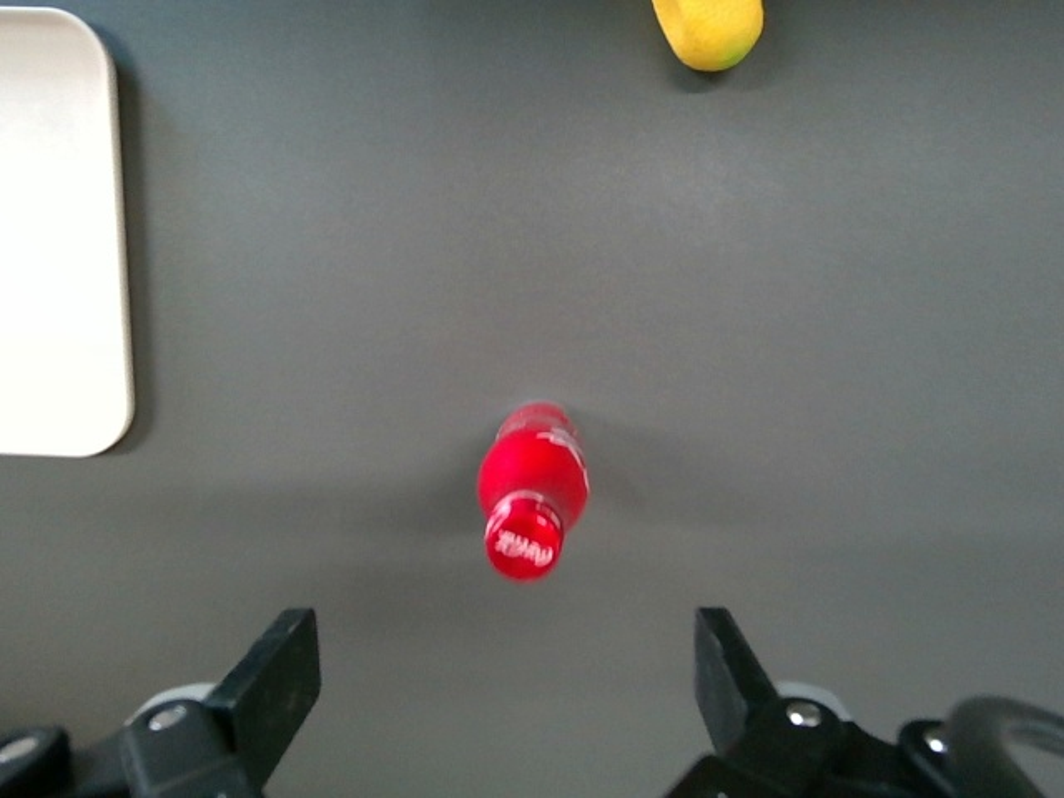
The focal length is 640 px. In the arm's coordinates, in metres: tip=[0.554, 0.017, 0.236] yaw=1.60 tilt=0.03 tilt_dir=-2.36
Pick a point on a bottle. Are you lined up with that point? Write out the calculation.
Bottle: at (534, 489)
Spot straight below the gripper: (515, 539)
Offset right in the picture ≈ 0.005 m
Offset up in the picture ≈ 0.010 m
Picture right, in the arm's axes = (cos(yaw), sin(yaw)) = (cos(1.60), sin(1.60)) = (-0.029, 1.000)
Picture up, in the arm's axes = (-sin(yaw), cos(yaw)) = (-1.000, -0.029)
Move = offset right * picture right + offset up * picture up = 0.005 * (-0.029, 1.000) + 0.010 * (-1.000, -0.029) = (-0.010, 0.005) m
Goal = tip + move = (0.554, 0.017) + (-0.010, 0.005) = (0.544, 0.022) m
Length of the move = sqrt((-0.010)^2 + 0.005^2) = 0.011 m
Lined up (within 0.02 m)? 0.011 < 0.02, so yes
